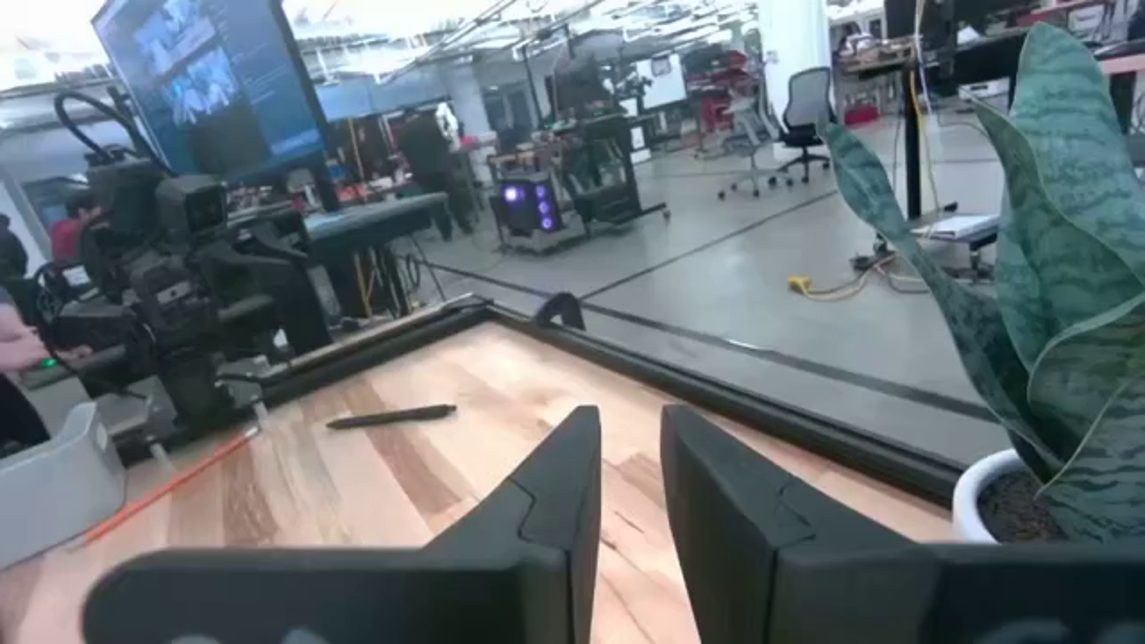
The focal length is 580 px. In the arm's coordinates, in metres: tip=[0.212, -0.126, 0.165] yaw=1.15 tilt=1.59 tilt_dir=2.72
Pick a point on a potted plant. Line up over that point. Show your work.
Potted plant: pixel (1060, 160)
Where the gripper would land: below the picture
Gap right in the picture ≈ 0.160 m
Gap up in the picture ≈ 0.108 m
Picture right, in the arm's axes = (cos(yaw), sin(yaw)) = (cos(1.15), sin(1.15)) = (0.408, 0.913)
Picture up, in the arm's axes = (-sin(yaw), cos(yaw)) = (-0.913, 0.408)
Move = gap right · picture right + gap up · picture up = 0.160 · (0.408, 0.913) + 0.108 · (-0.913, 0.408) = (-0.033, 0.190) m
Goal = tip + move = (0.212, -0.126) + (-0.033, 0.190) = (0.179, 0.064) m
Distance to move = √((-0.033)² + 0.190²) = 0.193 m
Lined up already (within 0.02 m)? 0.193 ≥ 0.02, so no
